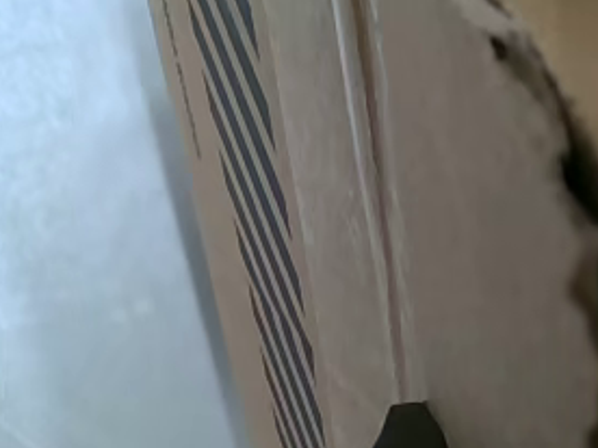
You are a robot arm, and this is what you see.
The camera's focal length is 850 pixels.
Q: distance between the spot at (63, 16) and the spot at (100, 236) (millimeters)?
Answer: 75 mm.
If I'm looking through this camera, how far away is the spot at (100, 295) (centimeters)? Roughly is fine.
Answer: 31 cm.
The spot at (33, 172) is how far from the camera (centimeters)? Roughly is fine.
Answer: 30 cm.
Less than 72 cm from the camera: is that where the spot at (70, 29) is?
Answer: Yes.
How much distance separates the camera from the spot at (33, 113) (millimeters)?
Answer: 300 mm.
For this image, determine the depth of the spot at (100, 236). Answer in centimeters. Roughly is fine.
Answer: 31 cm.
